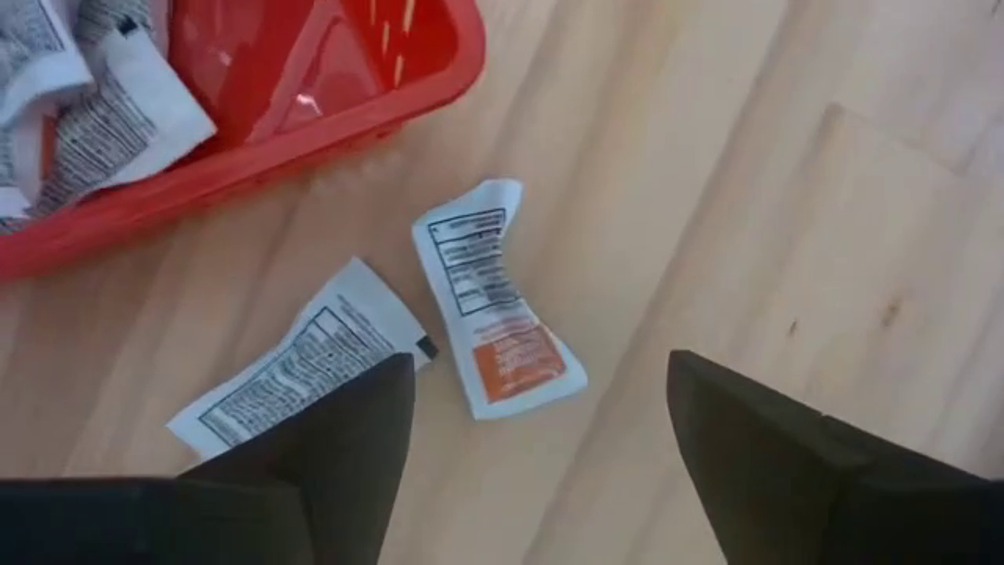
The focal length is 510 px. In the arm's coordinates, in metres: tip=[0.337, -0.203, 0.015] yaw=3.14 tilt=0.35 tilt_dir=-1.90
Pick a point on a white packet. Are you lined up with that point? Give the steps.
White packet: at (518, 366)
Where the gripper would land: (532, 356)
Gap right in the image ~ -0.004 m
Gap up in the image ~ -0.003 m
Image right, in the arm's axes = (cos(yaw), sin(yaw)) = (cos(3.14), sin(3.14)) = (-1.000, 0.002)
Image up, in the arm's axes = (-sin(yaw), cos(yaw)) = (-0.002, -1.000)
Move = gap right * image right + gap up * image up = -0.004 * (-1.000, 0.002) + (-0.003) * (-0.002, -1.000) = (0.004, 0.003) m
New position = tip + move = (0.337, -0.203) + (0.004, 0.003) = (0.341, -0.200) m
Length of the move = sqrt(0.004**2 + 0.003**2) = 0.005 m
Lined up (within 0.02 m)? 0.005 < 0.02, so yes
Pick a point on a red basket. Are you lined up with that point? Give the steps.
Red basket: at (308, 72)
Where the gripper would land: (532, 356)
Gap right in the image ~ -0.054 m
Gap up in the image ~ 0.069 m
Image right, in the arm's axes = (cos(yaw), sin(yaw)) = (cos(3.14), sin(3.14)) = (-1.000, 0.002)
Image up, in the arm's axes = (-sin(yaw), cos(yaw)) = (-0.002, -1.000)
Move = gap right * image right + gap up * image up = -0.054 * (-1.000, 0.002) + 0.069 * (-0.002, -1.000) = (0.054, -0.069) m
New position = tip + move = (0.337, -0.203) + (0.054, -0.069) = (0.391, -0.272) m
Length of the move = sqrt(0.054**2 + (-0.069)**2) = 0.088 m
Lined up (within 0.02 m)? 0.088 >= 0.02, so no
